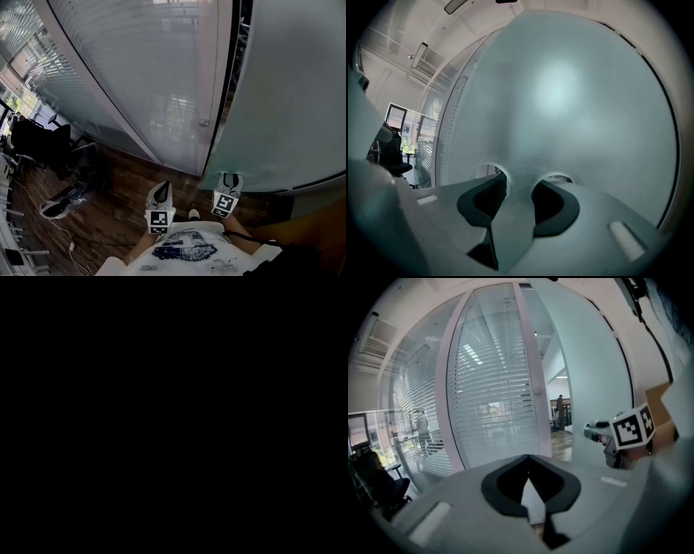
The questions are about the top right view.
Where along the depth axis is point (450, 105), counting from the camera? Round it.
approximately 14 in
If you measured straight from point (450, 105) to point (448, 116) with a ruler, what would you get? Round it.
approximately 3 in
From the camera, how far is point (448, 116)? Round it.
approximately 13 in
